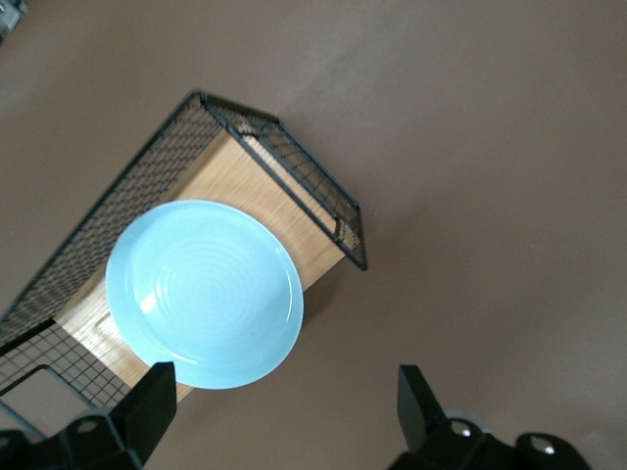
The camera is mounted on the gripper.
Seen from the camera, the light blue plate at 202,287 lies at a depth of 32.8 centimeters.
